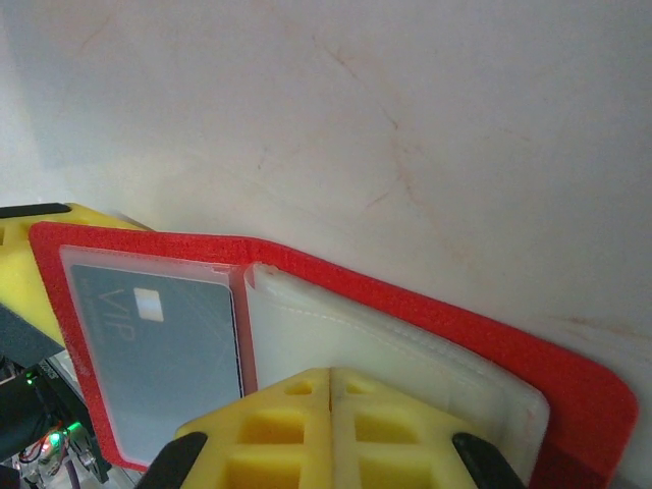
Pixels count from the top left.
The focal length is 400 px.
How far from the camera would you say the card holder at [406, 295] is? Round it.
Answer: Estimated at 8 centimetres.
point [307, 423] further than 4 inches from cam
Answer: No.
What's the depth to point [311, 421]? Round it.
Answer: 7 centimetres.
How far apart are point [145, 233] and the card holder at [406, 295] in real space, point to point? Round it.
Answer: My estimate is 8 centimetres.
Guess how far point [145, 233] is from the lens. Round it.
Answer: Looks like 11 centimetres.
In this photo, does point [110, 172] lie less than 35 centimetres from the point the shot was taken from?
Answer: Yes.
